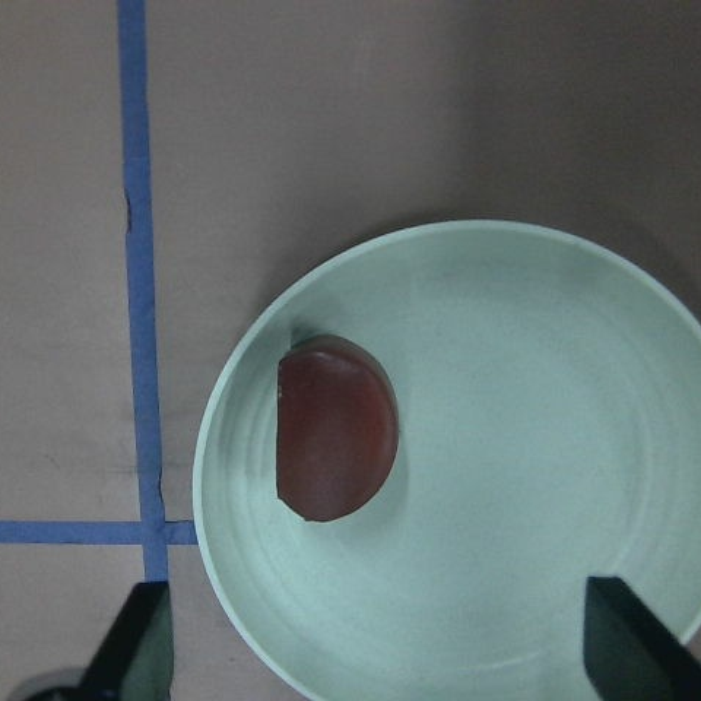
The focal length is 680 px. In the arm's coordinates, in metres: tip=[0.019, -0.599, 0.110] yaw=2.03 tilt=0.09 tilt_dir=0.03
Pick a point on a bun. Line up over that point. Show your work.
Bun: pixel (335, 427)
Where the gripper would land: (365, 482)
Gap right in the image ≈ -0.010 m
Gap up in the image ≈ 0.020 m
Image right, in the arm's axes = (cos(yaw), sin(yaw)) = (cos(2.03), sin(2.03)) = (-0.443, 0.896)
Image up, in the arm's axes = (-sin(yaw), cos(yaw)) = (-0.896, -0.443)
Move = gap right × image right + gap up × image up = -0.010 × (-0.443, 0.896) + 0.020 × (-0.896, -0.443) = (-0.013, -0.018) m
Goal = tip + move = (0.019, -0.599) + (-0.013, -0.018) = (0.006, -0.617) m
Length of the move = √((-0.013)² + (-0.018)²) = 0.022 m
Lined up before moving (within 0.02 m)? 0.022 ≥ 0.02, so no
